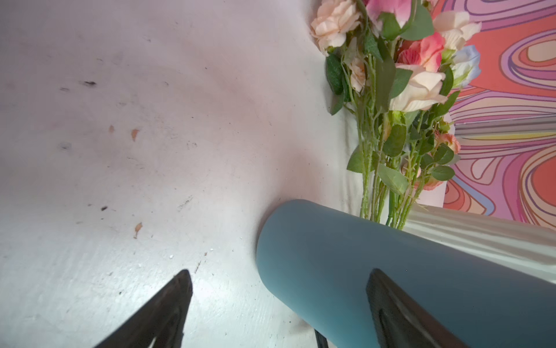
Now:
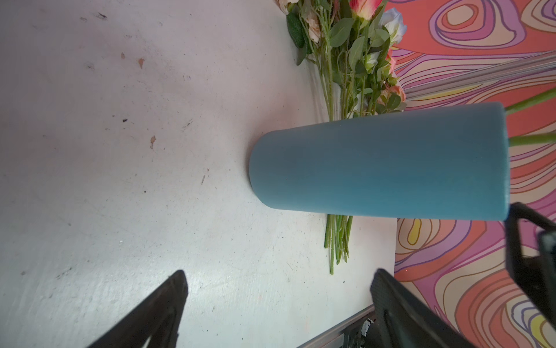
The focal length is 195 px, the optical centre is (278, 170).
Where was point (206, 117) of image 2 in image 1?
[210, 189]
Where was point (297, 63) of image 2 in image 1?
[332, 113]
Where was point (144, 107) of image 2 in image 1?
[132, 189]
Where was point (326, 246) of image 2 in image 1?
hidden
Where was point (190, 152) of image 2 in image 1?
[185, 236]
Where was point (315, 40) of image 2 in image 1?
[357, 89]
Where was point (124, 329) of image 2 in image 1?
on the gripper
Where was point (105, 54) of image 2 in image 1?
[89, 129]
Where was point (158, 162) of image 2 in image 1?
[141, 254]
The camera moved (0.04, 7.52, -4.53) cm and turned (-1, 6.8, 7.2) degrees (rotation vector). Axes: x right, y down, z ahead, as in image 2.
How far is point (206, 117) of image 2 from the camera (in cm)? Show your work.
Match in image 1: (210, 189)
Lens distortion: small
Corrected for the turn = (210, 189) rotated by (1, -6.8, -7.2) degrees = (186, 197)
Parallax in y = 197 - 117 = 80 px
Pixels from centre = 197 - 170 = 27 px
Depth = (focal length * move down - pixels from centre * move ahead) / parallax = (195 * 7.52 - 27 * (-4.53)) / 80 = (1466.4 - (-122.31)) / 80 = 1588.71 / 80 = 19.9 cm
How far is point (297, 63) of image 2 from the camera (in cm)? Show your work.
Match in image 1: (332, 113)
Lens distortion: small, but non-square pixels can throw off triangulation
Depth by eye: about 31.3 cm
